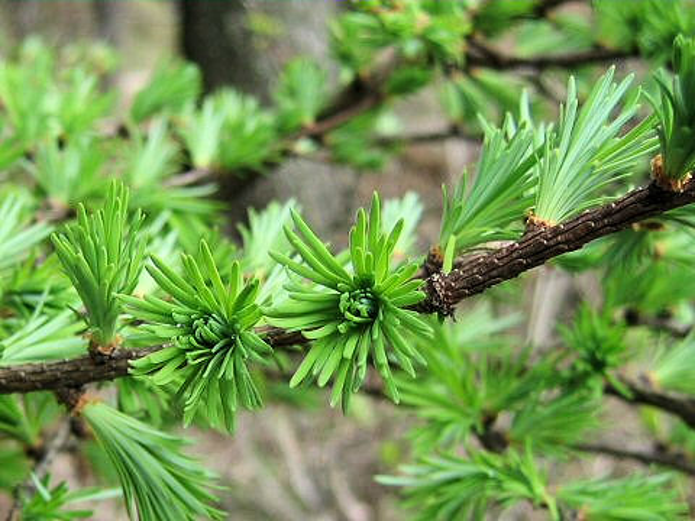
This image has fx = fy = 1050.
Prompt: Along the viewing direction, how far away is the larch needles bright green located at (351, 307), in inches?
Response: 8.1 in

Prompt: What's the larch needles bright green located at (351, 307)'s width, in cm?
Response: 3.1 cm

